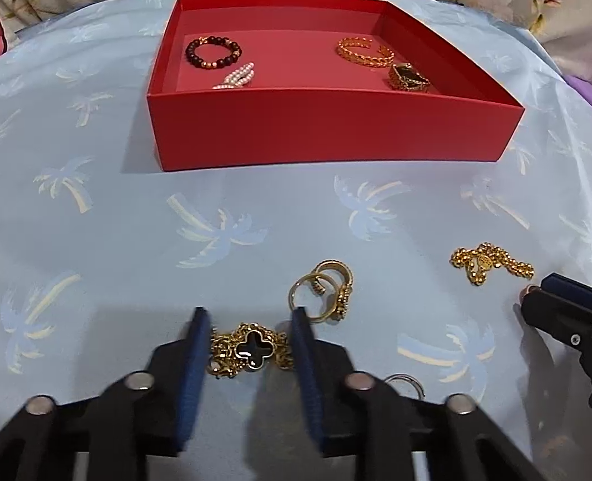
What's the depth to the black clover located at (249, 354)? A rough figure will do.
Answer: around 0.12m
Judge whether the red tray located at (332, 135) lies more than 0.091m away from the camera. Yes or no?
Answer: yes
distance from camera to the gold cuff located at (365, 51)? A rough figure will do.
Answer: around 0.32m
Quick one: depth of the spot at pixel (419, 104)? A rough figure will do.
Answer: around 0.17m
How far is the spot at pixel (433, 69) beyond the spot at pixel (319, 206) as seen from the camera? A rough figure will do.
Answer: around 0.11m
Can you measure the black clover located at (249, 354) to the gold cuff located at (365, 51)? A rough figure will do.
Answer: around 0.32m
